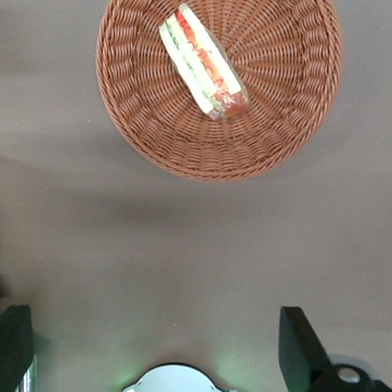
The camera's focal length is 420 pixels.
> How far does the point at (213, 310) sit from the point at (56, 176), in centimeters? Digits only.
32
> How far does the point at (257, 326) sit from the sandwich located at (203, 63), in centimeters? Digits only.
44
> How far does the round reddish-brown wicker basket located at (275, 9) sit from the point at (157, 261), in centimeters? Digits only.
40
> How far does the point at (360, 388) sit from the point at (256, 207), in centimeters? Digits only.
52
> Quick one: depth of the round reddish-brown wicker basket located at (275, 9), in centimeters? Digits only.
51
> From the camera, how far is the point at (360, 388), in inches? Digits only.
4
